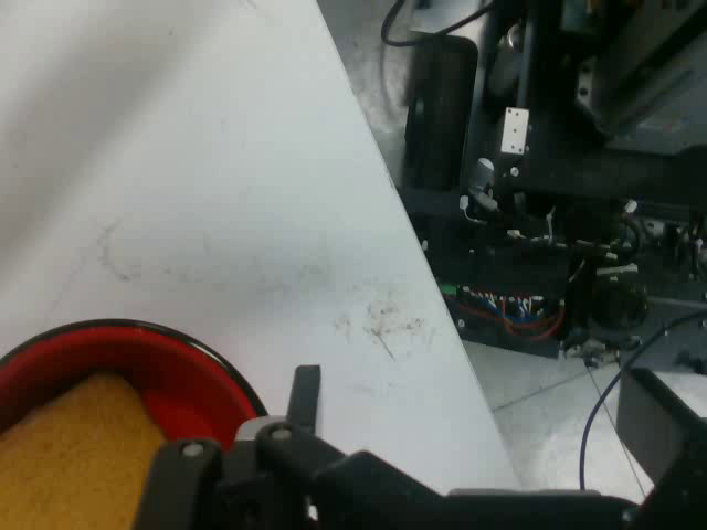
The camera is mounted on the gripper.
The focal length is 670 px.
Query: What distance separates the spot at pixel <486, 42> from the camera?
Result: around 739 mm
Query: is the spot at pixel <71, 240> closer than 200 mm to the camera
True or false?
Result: false
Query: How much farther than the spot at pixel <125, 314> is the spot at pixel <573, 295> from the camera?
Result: around 329 mm
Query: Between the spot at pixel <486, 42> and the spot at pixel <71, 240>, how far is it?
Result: around 534 mm
